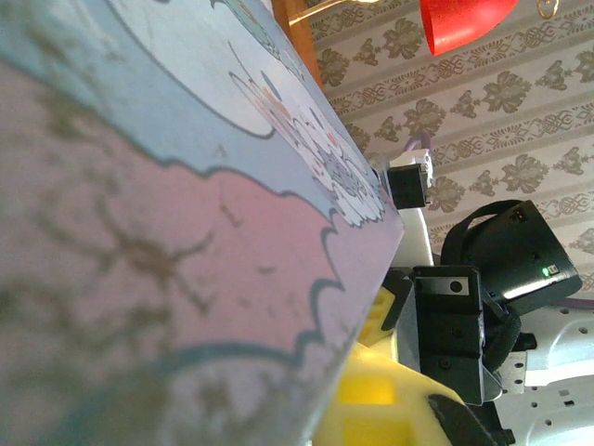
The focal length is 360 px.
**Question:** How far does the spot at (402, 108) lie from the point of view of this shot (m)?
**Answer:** Approximately 0.647 m.

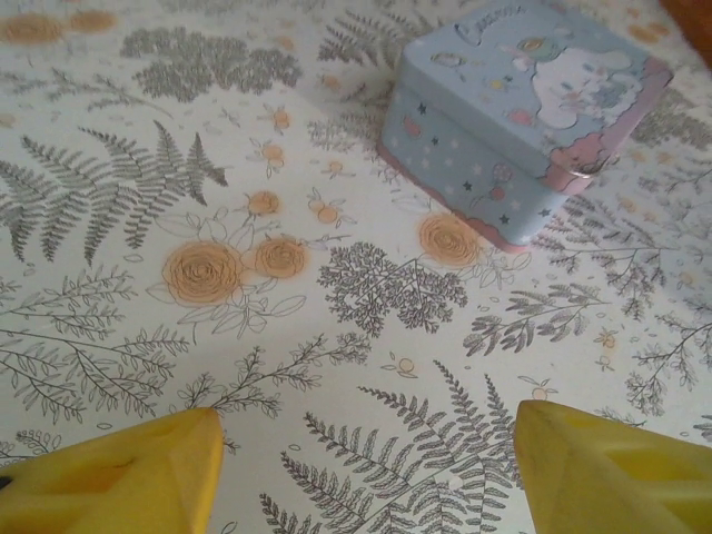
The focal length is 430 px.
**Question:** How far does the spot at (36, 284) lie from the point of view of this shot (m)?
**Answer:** Approximately 0.207 m.

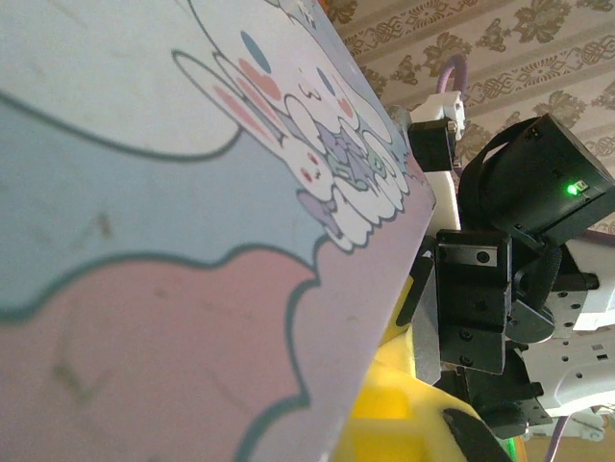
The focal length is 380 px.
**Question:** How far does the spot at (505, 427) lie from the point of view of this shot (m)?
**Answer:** Approximately 0.362 m.

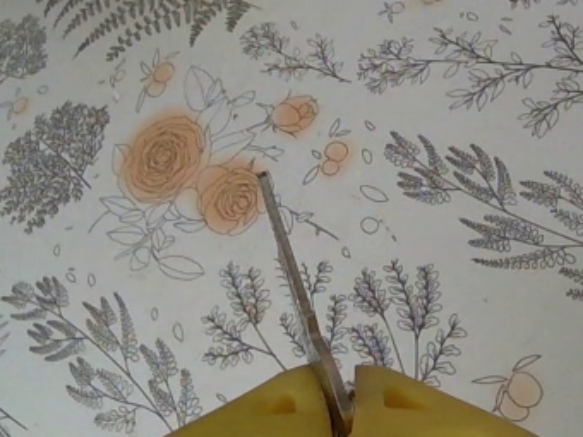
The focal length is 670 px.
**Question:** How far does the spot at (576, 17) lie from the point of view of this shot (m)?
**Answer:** Approximately 0.218 m.

